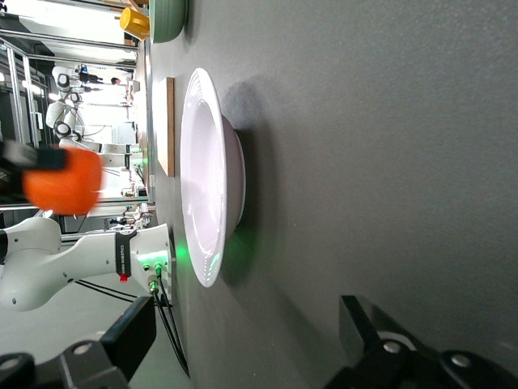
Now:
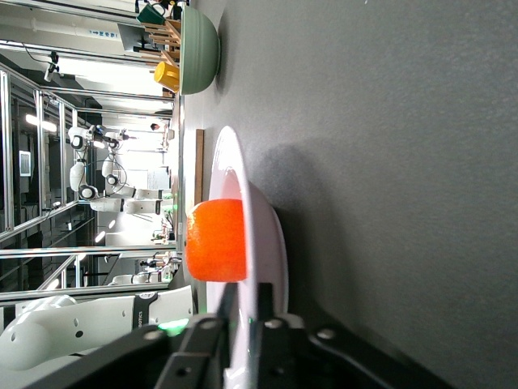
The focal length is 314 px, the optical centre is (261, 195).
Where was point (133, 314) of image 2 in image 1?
[116, 247]
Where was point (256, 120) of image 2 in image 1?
[220, 65]
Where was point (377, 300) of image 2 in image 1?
[286, 164]
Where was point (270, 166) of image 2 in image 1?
[231, 100]
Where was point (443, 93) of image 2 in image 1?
[312, 45]
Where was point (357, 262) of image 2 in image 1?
[278, 147]
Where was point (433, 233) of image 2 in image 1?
[307, 118]
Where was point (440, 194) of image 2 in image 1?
[310, 97]
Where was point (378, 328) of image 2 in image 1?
[287, 179]
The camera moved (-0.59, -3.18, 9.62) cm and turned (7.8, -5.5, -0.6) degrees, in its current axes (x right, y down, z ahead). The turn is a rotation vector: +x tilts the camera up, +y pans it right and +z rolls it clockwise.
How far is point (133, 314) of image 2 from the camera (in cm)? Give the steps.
Match in image 1: (116, 247)
Lens distortion: small
Corrected for the turn = (116, 247) rotated by (-7.8, 5.5, 0.6) degrees = (147, 288)
Disparity in y = 288 - 314 = -26 px
Pixels from centre = 288 - 195 = 93 px
Depth = (focal length * move down - pixels from centre * move ahead) / disparity = (314 * (-3.18) - 93 * 9.62) / (-26) = (-998.52 - 894.66) / (-26) = -1893.18 / (-26) = 72.8 cm
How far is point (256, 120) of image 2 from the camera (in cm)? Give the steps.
Match in image 1: (220, 65)
Lens distortion: small
Corrected for the turn = (220, 65) rotated by (-7.8, 5.5, 0.6) degrees = (253, 113)
Disparity in y = 113 - 120 = -7 px, too small to triangulate
Depth by eye: about 27.4 cm
